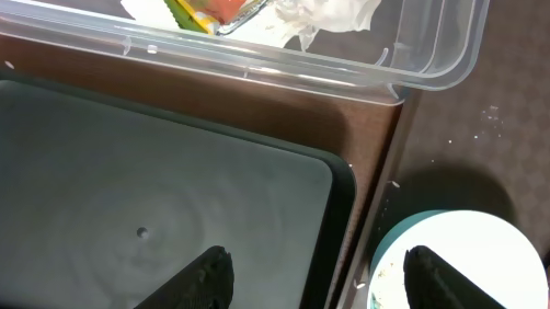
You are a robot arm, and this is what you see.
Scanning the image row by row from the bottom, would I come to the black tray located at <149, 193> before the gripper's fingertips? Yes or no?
no
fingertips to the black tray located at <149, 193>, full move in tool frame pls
left 12.0 cm; down 7.6 cm; forward 14.2 cm
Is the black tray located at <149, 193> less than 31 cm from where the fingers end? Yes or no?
yes
